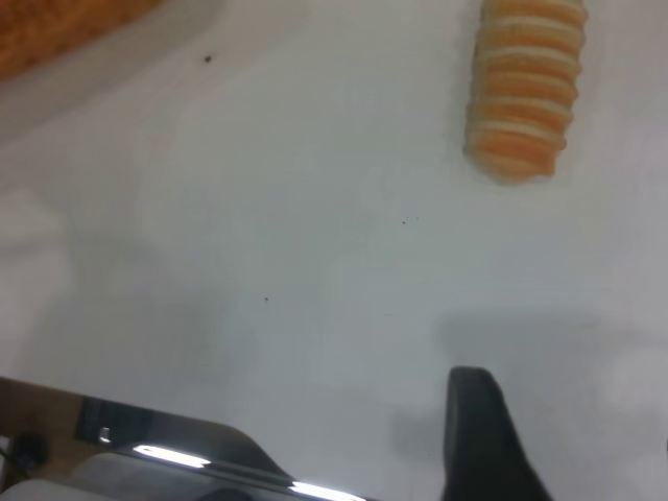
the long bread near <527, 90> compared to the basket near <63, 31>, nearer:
the long bread
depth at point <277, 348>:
41.6 cm
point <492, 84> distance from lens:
38.0 cm
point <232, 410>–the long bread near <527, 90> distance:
27.0 cm
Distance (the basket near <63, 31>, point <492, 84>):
29.5 cm
